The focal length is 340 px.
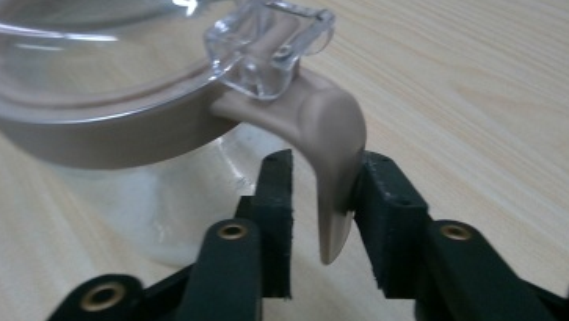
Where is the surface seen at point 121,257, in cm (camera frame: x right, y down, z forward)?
(-6.7, 4.0, 14.4)

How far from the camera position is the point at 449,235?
68 mm

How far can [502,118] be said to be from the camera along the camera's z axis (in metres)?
0.179

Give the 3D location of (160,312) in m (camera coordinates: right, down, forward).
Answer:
(-0.022, 0.028, 0.063)

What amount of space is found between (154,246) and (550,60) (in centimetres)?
24.7

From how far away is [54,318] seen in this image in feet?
0.175

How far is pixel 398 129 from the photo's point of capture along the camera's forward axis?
177 millimetres

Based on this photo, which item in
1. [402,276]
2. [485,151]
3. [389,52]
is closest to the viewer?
[402,276]

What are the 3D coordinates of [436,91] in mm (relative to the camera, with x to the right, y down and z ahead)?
(87, -40, 191)

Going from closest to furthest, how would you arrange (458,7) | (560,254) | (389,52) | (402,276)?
(402,276)
(560,254)
(389,52)
(458,7)

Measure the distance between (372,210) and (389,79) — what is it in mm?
135

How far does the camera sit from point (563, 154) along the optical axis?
0.541 ft

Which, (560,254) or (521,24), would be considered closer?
(560,254)

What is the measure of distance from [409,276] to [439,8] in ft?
0.739

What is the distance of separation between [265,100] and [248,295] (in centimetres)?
4.5

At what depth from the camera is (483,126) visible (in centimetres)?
17.6

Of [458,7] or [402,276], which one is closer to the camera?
[402,276]

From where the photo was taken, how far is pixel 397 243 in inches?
2.93

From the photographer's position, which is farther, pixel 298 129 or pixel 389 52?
pixel 389 52

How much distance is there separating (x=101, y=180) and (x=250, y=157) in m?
0.069

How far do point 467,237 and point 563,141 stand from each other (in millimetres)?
151

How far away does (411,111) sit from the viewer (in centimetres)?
18.3

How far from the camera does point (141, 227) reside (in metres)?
0.144
